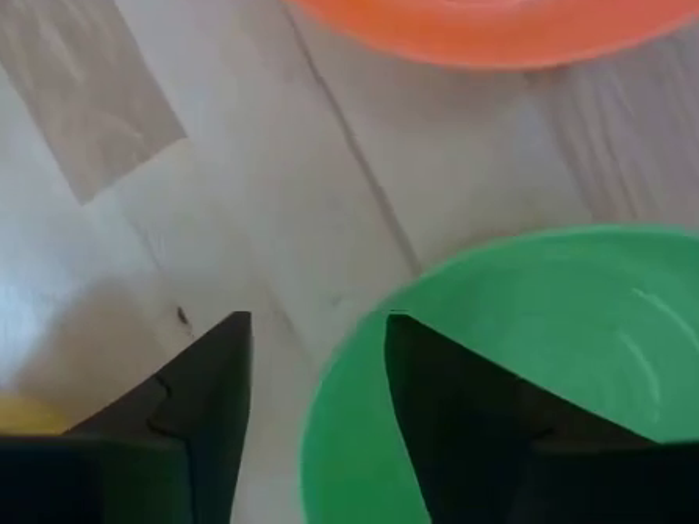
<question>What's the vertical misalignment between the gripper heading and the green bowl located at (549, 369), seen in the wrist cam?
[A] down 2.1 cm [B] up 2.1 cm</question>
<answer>[A] down 2.1 cm</answer>
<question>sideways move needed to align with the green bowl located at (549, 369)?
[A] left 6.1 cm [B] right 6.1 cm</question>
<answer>[B] right 6.1 cm</answer>
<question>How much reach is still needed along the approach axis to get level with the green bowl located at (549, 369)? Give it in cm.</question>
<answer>1.7 cm</answer>
